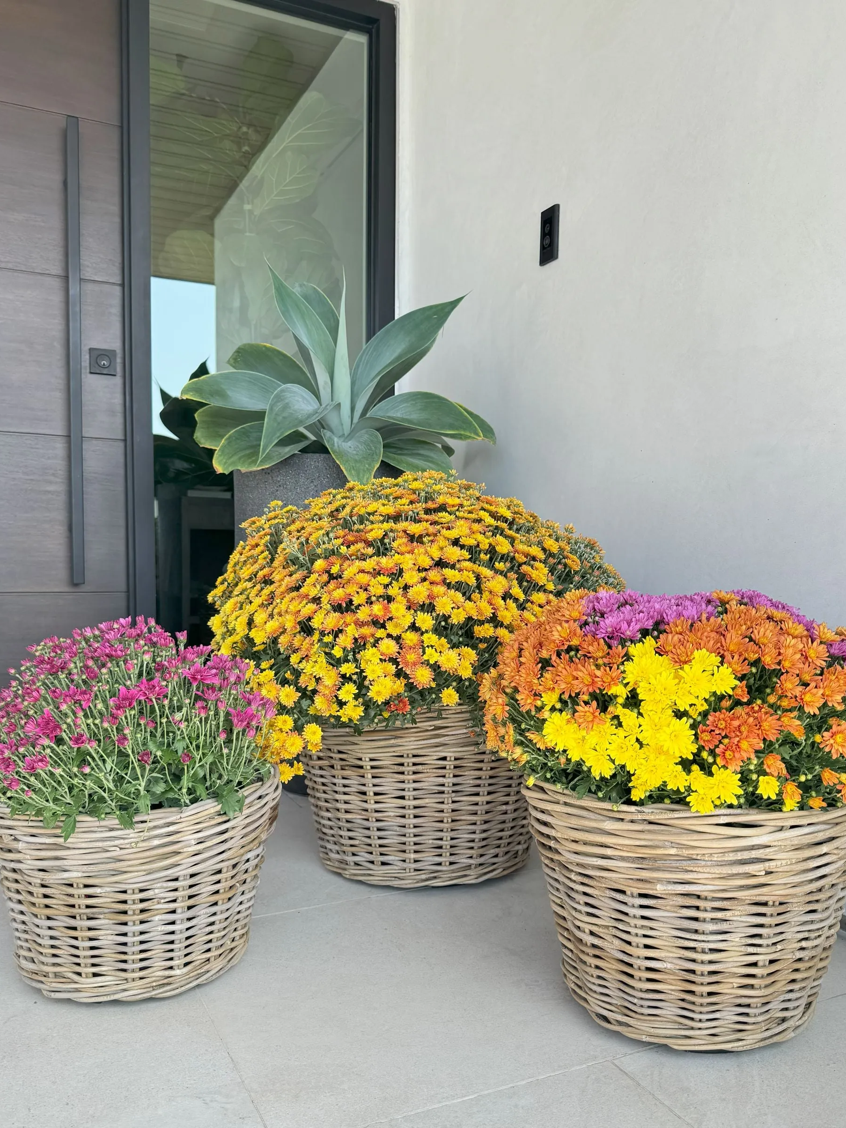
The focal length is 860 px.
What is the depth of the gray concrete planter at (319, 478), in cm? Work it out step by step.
Opposite edges: (235, 540), (400, 472)
Real span ≈ 41.0 cm
Apparent span = √((400 - 235)² + (540 - 472)²) = 178 px
Distance from the camera = focal length · real span / apparent span = 860 · 41.0 / 178 = 198.1 cm
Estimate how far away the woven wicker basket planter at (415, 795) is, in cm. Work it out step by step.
Opposite edges: (308, 798), (524, 798)
Real span ≈ 34.2 cm
Apparent span = 524 - 308 = 216 px
Distance from the camera = focal length · real span / apparent span = 860 · 34.2 / 216 = 136.2 cm
